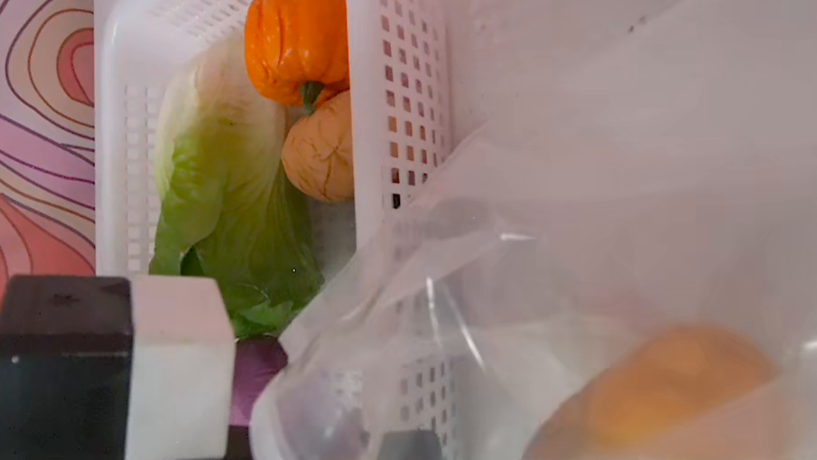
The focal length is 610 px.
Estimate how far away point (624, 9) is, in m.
0.264
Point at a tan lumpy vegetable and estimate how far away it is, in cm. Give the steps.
Pixel: (320, 138)
Endpoints: (315, 110), (319, 199)
Span in the image = √((319 − 315)² + (199 − 110)²) = 89 px
Physical span ≈ 4.5 cm
Distance from the camera = focal length × physical span / span in the image = 610 × 4.5 / 89 = 30.8 cm
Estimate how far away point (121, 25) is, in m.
0.411
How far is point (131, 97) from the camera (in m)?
0.435
